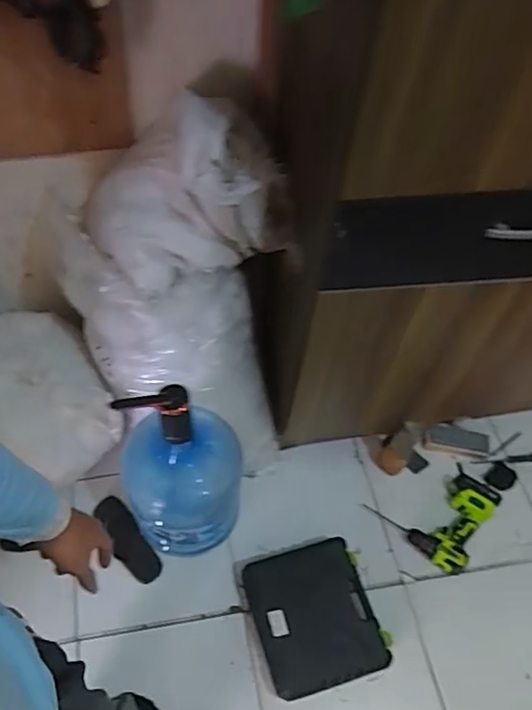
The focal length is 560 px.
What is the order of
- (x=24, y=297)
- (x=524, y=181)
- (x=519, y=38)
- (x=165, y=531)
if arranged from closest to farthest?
(x=519, y=38)
(x=524, y=181)
(x=165, y=531)
(x=24, y=297)

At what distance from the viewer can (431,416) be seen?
1.470 meters

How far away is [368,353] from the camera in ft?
4.208

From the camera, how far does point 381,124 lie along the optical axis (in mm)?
901

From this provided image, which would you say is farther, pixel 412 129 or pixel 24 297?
pixel 24 297

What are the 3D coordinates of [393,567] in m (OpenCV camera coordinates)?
(0.294, 0.512, 1.387)

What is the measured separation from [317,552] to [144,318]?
706 mm

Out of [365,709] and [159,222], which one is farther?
[365,709]

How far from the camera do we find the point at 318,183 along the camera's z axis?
101.9 cm

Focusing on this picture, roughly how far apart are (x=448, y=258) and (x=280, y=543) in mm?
806

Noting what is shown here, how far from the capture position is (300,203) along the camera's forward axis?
3.410 ft

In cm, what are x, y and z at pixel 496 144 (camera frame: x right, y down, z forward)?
(31.2, -29.1, 82.8)

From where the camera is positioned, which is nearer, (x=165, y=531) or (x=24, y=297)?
(x=165, y=531)

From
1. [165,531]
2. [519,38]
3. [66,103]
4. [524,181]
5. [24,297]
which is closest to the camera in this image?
[519,38]

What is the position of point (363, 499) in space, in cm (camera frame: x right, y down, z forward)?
(23.8, 37.0, 146.4)

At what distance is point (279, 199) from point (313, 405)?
55.8 centimetres

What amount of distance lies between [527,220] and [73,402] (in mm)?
929

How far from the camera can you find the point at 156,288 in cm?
104.6

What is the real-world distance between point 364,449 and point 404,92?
0.946 m

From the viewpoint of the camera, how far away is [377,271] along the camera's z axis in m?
0.970

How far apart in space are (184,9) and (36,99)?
0.306m

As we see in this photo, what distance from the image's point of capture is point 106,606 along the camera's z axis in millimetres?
1255

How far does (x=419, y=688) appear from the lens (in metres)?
1.251
